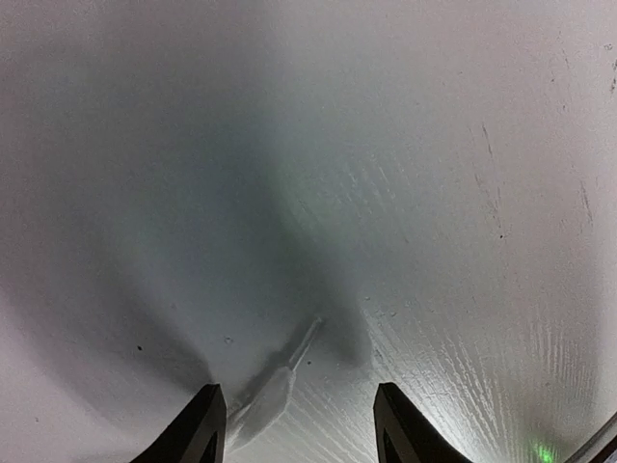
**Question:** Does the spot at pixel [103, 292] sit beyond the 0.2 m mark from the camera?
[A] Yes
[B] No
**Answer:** B

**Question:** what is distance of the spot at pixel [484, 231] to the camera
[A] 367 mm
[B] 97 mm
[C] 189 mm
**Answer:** B

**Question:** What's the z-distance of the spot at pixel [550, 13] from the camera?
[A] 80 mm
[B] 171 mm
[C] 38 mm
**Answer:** A

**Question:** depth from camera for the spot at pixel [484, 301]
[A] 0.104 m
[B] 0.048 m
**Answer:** A

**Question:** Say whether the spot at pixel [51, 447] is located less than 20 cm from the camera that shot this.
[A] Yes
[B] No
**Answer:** A

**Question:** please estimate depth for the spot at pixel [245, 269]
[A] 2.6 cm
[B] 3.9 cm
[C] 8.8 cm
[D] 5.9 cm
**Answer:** C

